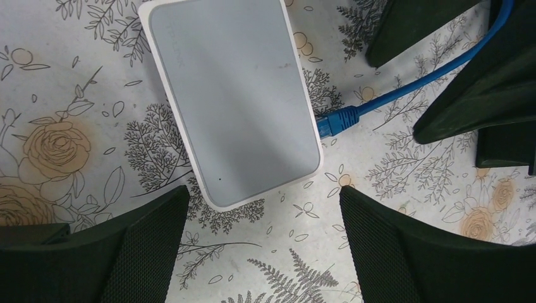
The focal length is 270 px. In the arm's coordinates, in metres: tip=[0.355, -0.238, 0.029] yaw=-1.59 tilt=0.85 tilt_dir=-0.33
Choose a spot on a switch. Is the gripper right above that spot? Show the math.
Switch: pixel (234, 95)
Going straight down, the gripper lands at: (265, 188)
Offset right in the image ~ -0.019 m
Offset up in the image ~ 0.049 m
Image right, in the arm's axes = (cos(yaw), sin(yaw)) = (cos(-1.59), sin(-1.59)) = (-0.019, -1.000)
Image up, in the arm's axes = (-sin(yaw), cos(yaw)) = (1.000, -0.019)
Move = offset right * image right + offset up * image up = -0.019 * (-0.019, -1.000) + 0.049 * (1.000, -0.019) = (0.049, 0.018) m
New position = tip + move = (0.355, -0.238) + (0.049, 0.018) = (0.404, -0.220) m
Length of the move = sqrt(0.049**2 + 0.018**2) = 0.052 m
Lined up (within 0.02 m)? 0.052 >= 0.02, so no
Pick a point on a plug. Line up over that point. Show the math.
Plug: pixel (335, 122)
Going straight down, the gripper lands at: (265, 188)
Offset right in the image ~ 0.043 m
Offset up in the image ~ 0.037 m
Image right, in the arm's axes = (cos(yaw), sin(yaw)) = (cos(-1.59), sin(-1.59)) = (-0.019, -1.000)
Image up, in the arm's axes = (-sin(yaw), cos(yaw)) = (1.000, -0.019)
Move = offset right * image right + offset up * image up = 0.043 * (-0.019, -1.000) + 0.037 * (1.000, -0.019) = (0.036, -0.044) m
New position = tip + move = (0.355, -0.238) + (0.036, -0.044) = (0.391, -0.282) m
Length of the move = sqrt(0.036**2 + (-0.044)**2) = 0.057 m
Lined up before moving (within 0.02 m)? 0.057 >= 0.02, so no
